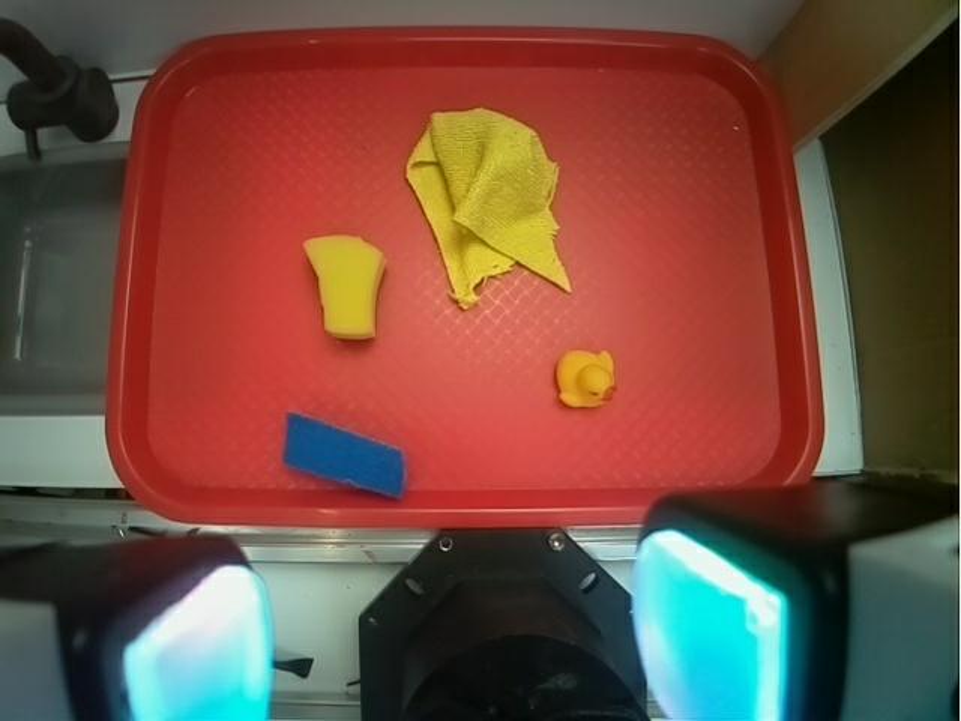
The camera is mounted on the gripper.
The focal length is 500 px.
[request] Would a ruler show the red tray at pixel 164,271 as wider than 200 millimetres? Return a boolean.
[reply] True
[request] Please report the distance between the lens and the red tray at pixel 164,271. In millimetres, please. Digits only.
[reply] 293
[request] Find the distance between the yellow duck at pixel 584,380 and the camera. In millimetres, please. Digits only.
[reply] 266
